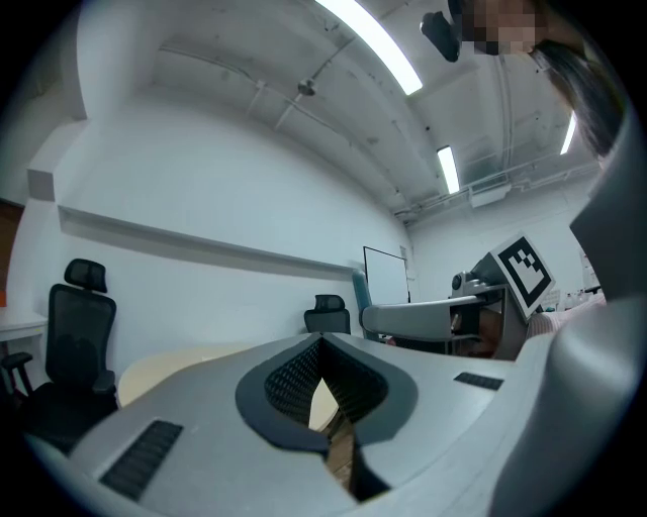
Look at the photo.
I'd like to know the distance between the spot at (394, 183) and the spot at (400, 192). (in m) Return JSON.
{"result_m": 0.214}
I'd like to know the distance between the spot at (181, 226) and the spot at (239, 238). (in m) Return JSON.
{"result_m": 0.411}
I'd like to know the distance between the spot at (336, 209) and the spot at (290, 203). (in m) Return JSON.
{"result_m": 0.679}
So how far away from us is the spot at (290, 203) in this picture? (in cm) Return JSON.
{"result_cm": 144.9}
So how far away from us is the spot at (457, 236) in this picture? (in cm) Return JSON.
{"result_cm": 291.6}
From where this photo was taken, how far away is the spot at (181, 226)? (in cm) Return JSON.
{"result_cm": 78.2}
